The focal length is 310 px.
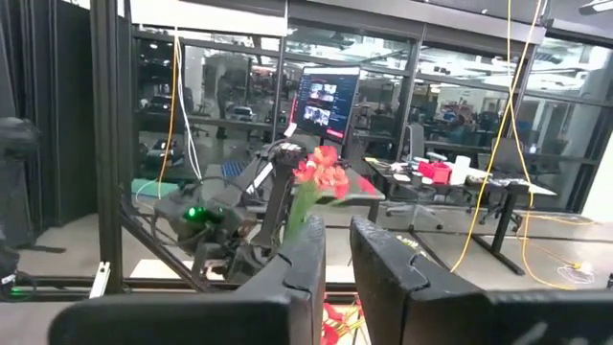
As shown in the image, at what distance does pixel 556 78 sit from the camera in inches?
154.24

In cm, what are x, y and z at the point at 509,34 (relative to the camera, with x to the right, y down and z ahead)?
(224.6, -158.5, 350.8)

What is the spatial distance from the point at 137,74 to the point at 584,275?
489.3 cm

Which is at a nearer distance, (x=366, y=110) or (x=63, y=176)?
(x=63, y=176)

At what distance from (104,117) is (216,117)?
10.120 feet

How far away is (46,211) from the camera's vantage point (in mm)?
2318

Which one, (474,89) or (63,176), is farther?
(474,89)

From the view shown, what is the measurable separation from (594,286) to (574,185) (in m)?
2.216

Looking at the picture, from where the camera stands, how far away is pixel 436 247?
3.011 meters

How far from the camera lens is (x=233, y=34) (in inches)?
133.64

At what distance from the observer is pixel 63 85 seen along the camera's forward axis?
2.261 m

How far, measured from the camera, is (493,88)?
3.831 metres

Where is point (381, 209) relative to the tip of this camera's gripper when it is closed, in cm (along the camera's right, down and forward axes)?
(79.4, 40.7, 350.1)

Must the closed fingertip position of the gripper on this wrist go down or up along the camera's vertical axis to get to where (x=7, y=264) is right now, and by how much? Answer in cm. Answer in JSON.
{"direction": "down", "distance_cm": 18.7}

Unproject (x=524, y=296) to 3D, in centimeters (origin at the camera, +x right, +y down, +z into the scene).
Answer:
(2.4, 1.4, 3.5)

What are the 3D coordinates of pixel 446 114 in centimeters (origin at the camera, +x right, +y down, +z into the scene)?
(167.4, -72.6, 385.4)

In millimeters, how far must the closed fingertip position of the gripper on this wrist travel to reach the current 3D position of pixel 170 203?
470

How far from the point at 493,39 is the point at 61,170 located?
14.798ft

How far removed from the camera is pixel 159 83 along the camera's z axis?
339.7 centimetres

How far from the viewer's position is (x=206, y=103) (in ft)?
11.622

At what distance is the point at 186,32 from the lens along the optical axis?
3.352 m

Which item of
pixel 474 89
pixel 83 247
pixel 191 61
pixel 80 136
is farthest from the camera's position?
pixel 474 89

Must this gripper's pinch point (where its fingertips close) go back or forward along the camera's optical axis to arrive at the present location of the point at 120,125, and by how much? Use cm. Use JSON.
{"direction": "forward", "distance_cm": 54.3}

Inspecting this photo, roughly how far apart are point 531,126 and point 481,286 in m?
2.663

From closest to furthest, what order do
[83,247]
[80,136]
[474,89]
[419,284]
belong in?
[419,284], [83,247], [80,136], [474,89]

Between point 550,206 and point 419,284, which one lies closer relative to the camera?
point 419,284

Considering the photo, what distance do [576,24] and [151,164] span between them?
512.7 centimetres
